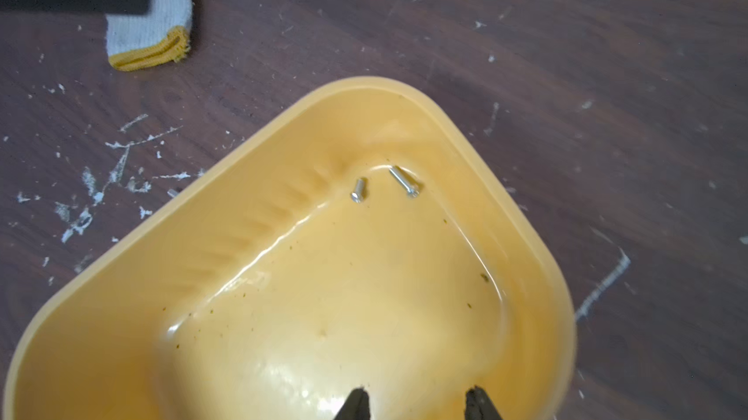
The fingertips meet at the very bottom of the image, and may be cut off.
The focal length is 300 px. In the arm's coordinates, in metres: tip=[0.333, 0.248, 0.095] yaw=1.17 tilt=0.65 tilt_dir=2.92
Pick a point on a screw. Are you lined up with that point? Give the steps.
Screw: at (396, 170)
Going straight down, the gripper lands at: (431, 360)
Error right in the image ≈ -0.021 m
Error up in the image ≈ 0.109 m
Image right, in the arm's axes = (cos(yaw), sin(yaw)) = (cos(1.17), sin(1.17)) = (0.390, 0.921)
Image up, in the arm's axes = (-sin(yaw), cos(yaw)) = (-0.921, 0.390)
Move = error right · image right + error up · image up = -0.021 · (0.390, 0.921) + 0.109 · (-0.921, 0.390) = (-0.109, 0.023) m
New position = tip + move = (0.333, 0.248) + (-0.109, 0.023) = (0.224, 0.271) m
Distance to move = √((-0.109)² + 0.023²) = 0.111 m
Lined up (within 0.02 m)? 0.111 ≥ 0.02, so no
